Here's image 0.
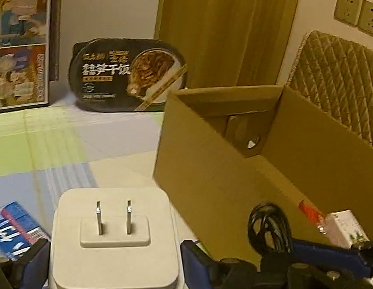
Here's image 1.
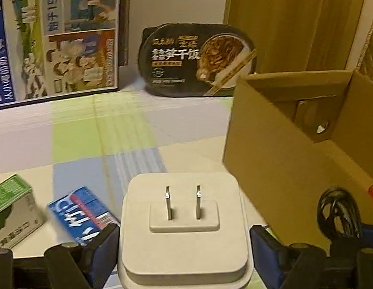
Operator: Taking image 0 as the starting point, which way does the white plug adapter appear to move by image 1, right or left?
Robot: right
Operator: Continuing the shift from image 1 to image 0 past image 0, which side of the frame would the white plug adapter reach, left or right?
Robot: left
